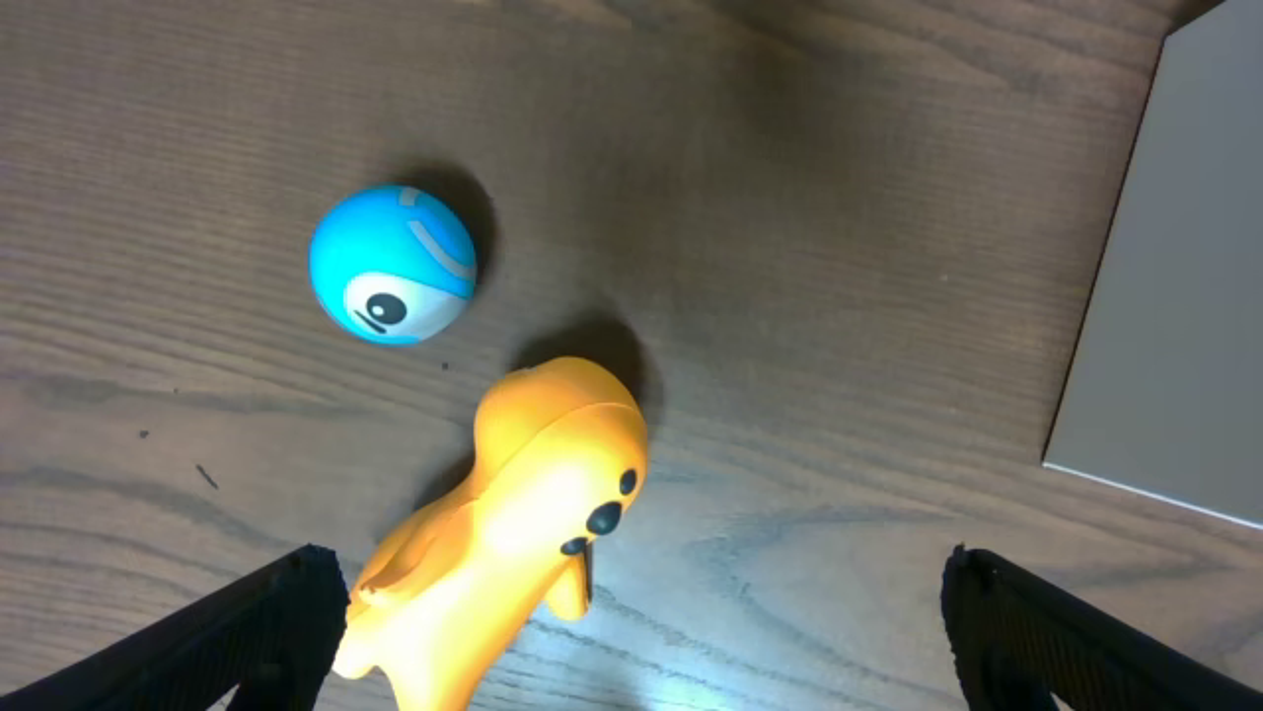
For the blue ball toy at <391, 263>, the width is 5.6 centimetres.
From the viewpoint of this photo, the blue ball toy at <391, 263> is 21.6 centimetres away.
